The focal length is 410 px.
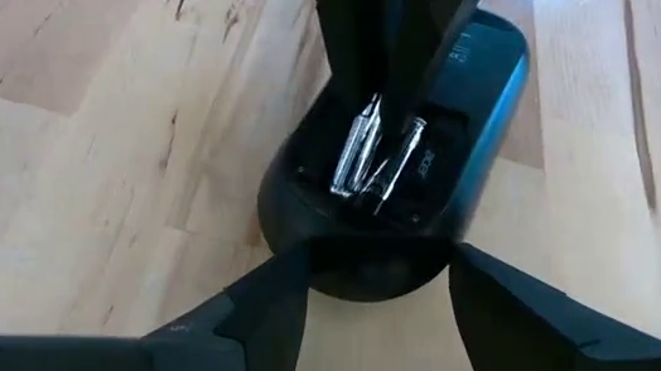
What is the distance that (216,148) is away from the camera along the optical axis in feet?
0.462

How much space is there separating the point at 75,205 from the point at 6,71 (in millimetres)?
60

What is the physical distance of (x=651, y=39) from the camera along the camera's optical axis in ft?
0.671

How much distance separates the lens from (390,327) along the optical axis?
0.124 metres

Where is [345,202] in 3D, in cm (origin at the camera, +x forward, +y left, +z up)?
(10.5, -0.4, -0.4)

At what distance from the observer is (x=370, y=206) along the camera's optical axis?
0.341 ft

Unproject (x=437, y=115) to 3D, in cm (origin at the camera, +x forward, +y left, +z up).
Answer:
(11.4, -3.0, 2.0)

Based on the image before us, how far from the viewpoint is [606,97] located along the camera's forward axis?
181 millimetres

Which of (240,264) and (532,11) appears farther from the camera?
(532,11)

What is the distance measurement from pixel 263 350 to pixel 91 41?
144 mm

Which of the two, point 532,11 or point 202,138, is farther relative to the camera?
point 532,11

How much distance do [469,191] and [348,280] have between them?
0.040 meters

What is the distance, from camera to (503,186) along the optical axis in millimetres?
152

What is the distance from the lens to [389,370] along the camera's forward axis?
0.118 m

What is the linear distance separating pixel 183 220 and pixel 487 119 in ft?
0.316

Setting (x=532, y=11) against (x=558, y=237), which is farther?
(x=532, y=11)

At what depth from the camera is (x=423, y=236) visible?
10.1 cm

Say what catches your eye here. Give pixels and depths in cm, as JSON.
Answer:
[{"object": "battery", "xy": [355, 141], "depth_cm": 10.9}]
